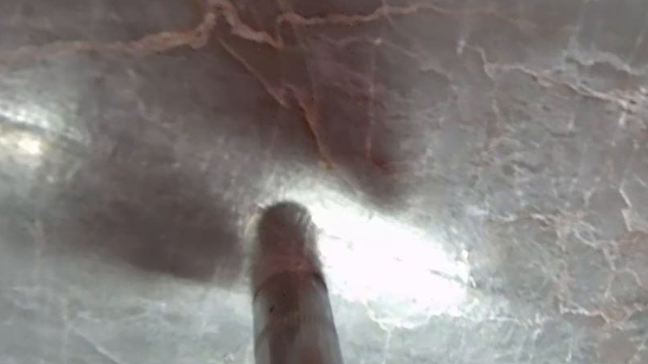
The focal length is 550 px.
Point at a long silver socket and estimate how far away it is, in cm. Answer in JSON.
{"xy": [298, 361], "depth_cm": 9.6}
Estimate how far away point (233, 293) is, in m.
0.12
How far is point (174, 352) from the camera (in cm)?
11.7
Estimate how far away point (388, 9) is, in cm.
10.0
